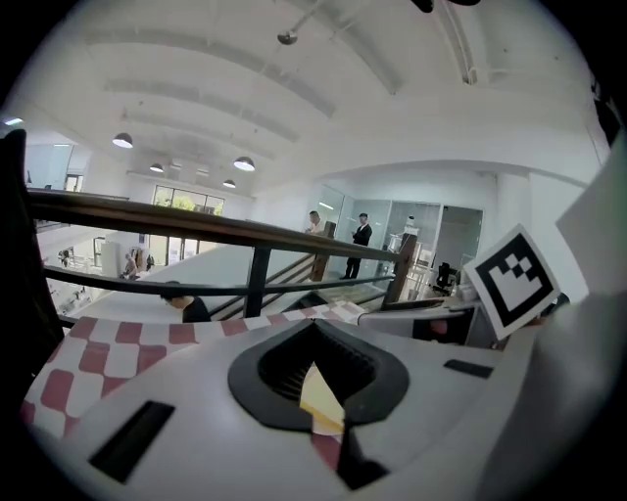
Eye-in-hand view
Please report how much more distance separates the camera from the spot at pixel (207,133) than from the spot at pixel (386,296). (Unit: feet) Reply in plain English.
5.8 feet more distance.

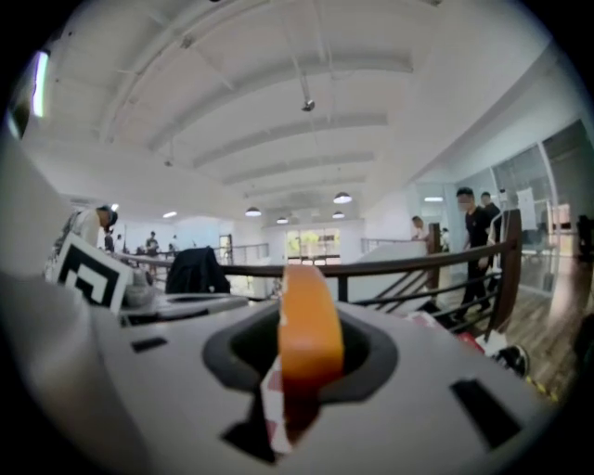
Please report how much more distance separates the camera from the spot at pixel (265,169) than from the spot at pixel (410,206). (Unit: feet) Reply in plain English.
5.9 feet more distance.

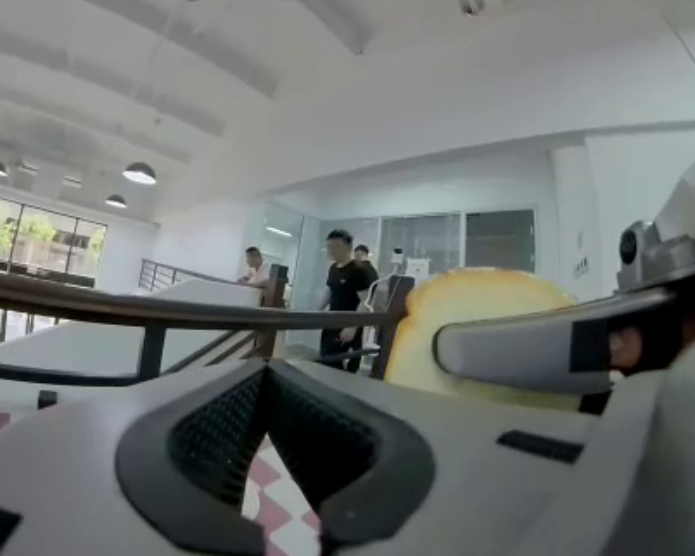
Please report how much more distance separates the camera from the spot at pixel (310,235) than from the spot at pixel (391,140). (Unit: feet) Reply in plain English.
8.4 feet more distance.

